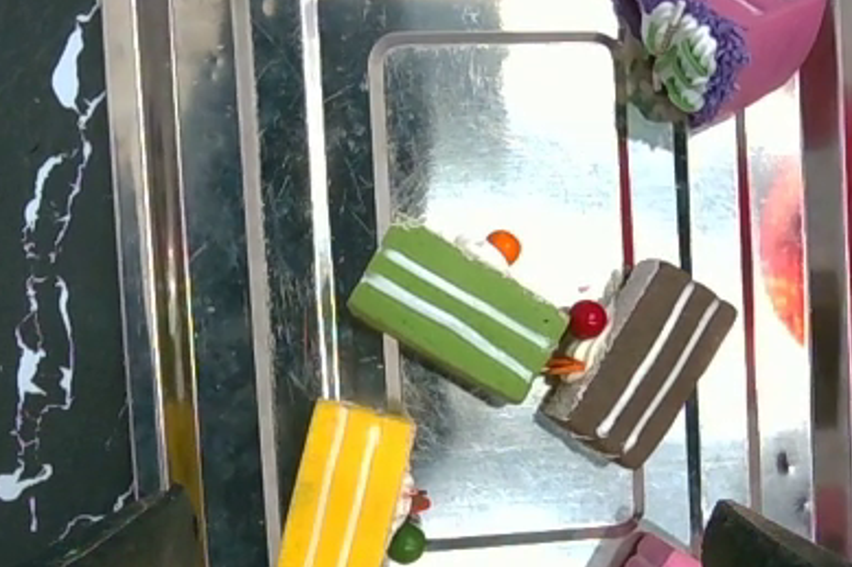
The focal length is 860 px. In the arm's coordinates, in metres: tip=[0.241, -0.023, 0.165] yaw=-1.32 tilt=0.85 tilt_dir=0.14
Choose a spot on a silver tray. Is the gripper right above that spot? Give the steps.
Silver tray: pixel (342, 55)
Spot straight below the gripper: (402, 458)
Error right in the image ≈ -0.018 m
Error up in the image ≈ 0.135 m
Image right, in the arm's axes = (cos(yaw), sin(yaw)) = (cos(-1.32), sin(-1.32)) = (0.248, -0.969)
Image up, in the arm's axes = (-sin(yaw), cos(yaw)) = (0.969, 0.248)
Move = error right × image right + error up × image up = -0.018 × (0.248, -0.969) + 0.135 × (0.969, 0.248) = (0.126, 0.051) m
Goal = tip + move = (0.241, -0.023) + (0.126, 0.051) = (0.367, 0.028) m
Length of the move = √(0.126² + 0.051²) = 0.136 m
Lined up (within 0.02 m)? 0.136 ≥ 0.02, so no
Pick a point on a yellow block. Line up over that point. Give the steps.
Yellow block: pixel (355, 454)
Spot straight below the gripper: (402, 458)
Error right in the image ≈ -0.014 m
Error up in the image ≈ 0.002 m
Image right, in the arm's axes = (cos(yaw), sin(yaw)) = (cos(-1.32), sin(-1.32)) = (0.248, -0.969)
Image up, in the arm's axes = (-sin(yaw), cos(yaw)) = (0.969, 0.248)
Move = error right × image right + error up × image up = -0.014 × (0.248, -0.969) + 0.002 × (0.969, 0.248) = (-0.002, 0.014) m
Goal = tip + move = (0.241, -0.023) + (-0.002, 0.014) = (0.239, -0.009) m
Length of the move = √((-0.002)² + 0.014²) = 0.014 m
Lined up before the move (within 0.02 m)? 0.014 < 0.02, so yes
